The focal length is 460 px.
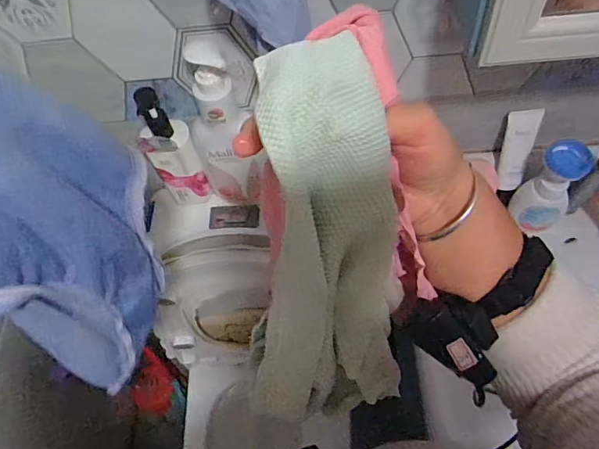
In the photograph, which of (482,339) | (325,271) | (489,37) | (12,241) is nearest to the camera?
(325,271)

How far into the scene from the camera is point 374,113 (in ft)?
0.691

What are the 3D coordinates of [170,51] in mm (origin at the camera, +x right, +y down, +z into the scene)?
(-165, -223, 615)

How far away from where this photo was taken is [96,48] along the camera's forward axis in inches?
24.12

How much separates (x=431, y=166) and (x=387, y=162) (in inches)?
2.49

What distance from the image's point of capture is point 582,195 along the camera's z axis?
742 mm

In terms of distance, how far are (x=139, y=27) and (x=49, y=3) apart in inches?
3.81

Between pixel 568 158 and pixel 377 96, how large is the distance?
56.5cm

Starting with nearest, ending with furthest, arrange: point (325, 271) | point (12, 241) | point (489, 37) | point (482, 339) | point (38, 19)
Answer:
point (325, 271) → point (12, 241) → point (482, 339) → point (489, 37) → point (38, 19)

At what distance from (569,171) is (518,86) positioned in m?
0.146

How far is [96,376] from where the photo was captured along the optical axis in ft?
1.329

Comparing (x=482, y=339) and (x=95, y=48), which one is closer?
(x=482, y=339)

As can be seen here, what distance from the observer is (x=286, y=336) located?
26.0cm

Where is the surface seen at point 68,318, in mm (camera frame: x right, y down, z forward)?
(-166, 68, 344)

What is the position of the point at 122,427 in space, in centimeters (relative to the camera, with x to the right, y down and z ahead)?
(-47.3, 54.8, 126.5)

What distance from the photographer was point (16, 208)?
0.883 feet

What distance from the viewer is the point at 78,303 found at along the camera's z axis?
1.120 ft

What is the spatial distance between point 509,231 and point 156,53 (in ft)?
1.658

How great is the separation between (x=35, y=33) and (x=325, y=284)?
553 millimetres

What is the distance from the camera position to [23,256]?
284 mm

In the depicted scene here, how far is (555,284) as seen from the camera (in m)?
0.310

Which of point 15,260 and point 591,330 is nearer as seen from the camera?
point 15,260

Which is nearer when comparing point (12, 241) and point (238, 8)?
point (12, 241)
